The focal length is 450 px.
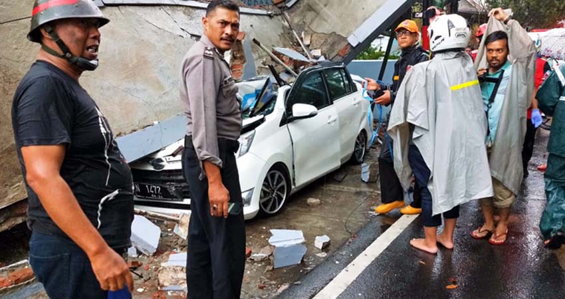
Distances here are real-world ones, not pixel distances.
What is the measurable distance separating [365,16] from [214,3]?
6.22m

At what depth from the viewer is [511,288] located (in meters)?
3.34

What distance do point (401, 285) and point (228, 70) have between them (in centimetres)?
209

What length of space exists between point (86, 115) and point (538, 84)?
5604mm

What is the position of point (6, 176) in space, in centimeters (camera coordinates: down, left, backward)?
(27, 280, -456)

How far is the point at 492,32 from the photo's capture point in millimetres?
3904

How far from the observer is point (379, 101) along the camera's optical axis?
176 inches

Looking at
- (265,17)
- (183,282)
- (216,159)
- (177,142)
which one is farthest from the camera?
(265,17)

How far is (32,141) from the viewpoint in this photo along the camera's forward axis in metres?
1.53

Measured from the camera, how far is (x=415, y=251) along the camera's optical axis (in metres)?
3.99

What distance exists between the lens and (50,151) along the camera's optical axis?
1.55 meters

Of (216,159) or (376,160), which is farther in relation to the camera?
(376,160)

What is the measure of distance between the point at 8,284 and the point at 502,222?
14.3 ft

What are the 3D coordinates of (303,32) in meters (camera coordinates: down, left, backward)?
(-2.33, -0.42, -8.96)

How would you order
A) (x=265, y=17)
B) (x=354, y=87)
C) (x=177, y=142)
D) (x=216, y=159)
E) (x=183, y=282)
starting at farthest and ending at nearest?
(x=265, y=17), (x=354, y=87), (x=177, y=142), (x=183, y=282), (x=216, y=159)

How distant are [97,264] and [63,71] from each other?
747 mm

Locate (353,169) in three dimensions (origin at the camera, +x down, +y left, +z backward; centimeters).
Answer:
(31, -109, -683)

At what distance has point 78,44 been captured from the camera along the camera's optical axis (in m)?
1.76

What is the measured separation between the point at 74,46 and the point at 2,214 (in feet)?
11.8

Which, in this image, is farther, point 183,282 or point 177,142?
point 177,142

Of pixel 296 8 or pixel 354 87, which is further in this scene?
pixel 296 8

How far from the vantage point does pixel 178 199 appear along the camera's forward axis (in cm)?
467

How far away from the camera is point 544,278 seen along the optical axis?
11.4 feet
